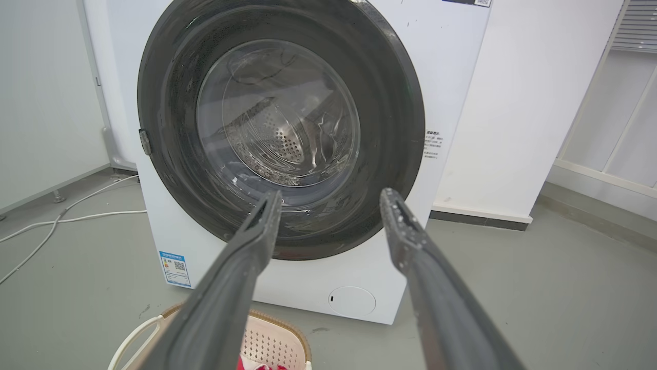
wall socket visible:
N
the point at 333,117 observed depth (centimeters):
45.8
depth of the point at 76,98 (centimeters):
102.9
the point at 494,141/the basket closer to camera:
basket
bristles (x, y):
No bristles in this image
